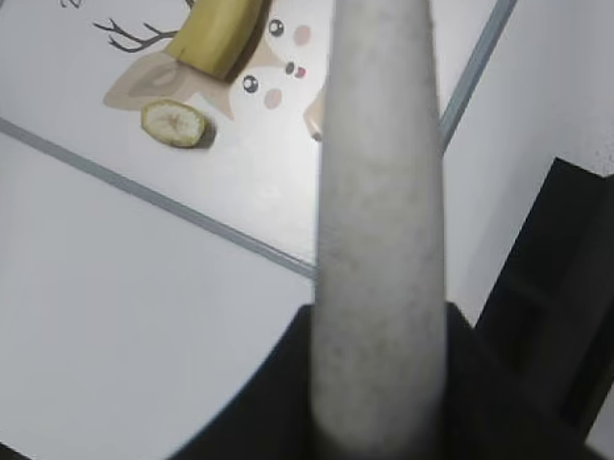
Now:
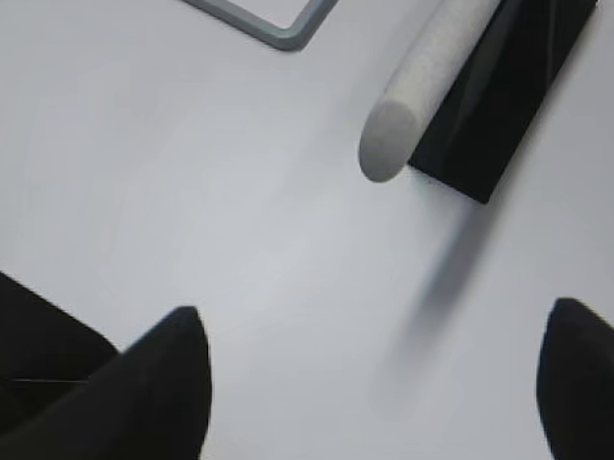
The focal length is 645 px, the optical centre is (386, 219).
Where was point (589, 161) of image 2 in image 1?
out of view
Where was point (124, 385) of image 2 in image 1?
on the gripper
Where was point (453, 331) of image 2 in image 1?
out of view
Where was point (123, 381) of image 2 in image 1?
on the gripper
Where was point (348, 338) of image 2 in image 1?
out of view
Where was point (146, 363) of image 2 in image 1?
on the gripper
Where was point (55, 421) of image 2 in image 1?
on the gripper
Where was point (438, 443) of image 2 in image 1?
out of view
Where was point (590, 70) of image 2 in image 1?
out of view
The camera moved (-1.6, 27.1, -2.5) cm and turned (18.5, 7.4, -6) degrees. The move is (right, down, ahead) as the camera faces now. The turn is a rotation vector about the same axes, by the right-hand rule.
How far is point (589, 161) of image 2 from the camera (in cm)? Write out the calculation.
Match in image 1: out of view, so can't triangulate
Depth ≈ 36.7 cm
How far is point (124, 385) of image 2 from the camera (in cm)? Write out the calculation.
Match in image 1: it moves with the camera, so can't triangulate
Depth ≈ 8.8 cm
